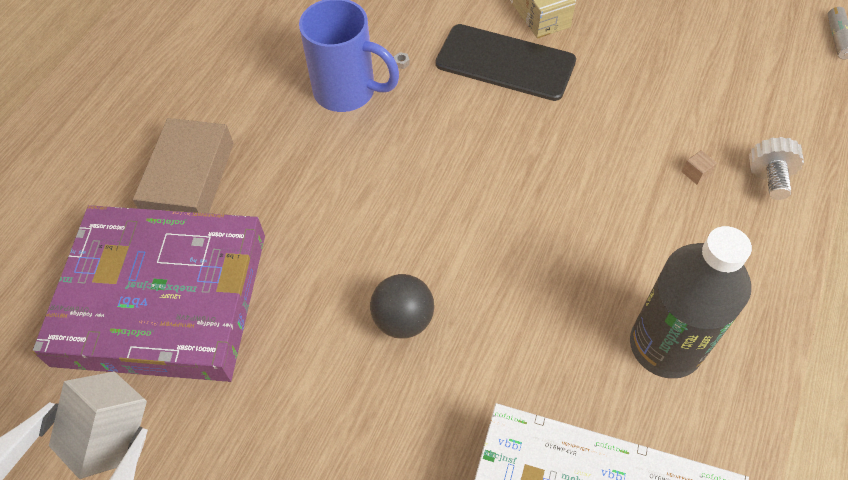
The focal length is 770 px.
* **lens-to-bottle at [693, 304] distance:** 56.3 cm
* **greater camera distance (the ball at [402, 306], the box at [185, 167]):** the box
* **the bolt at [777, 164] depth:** 74.3 cm
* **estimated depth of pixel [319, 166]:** 79.2 cm
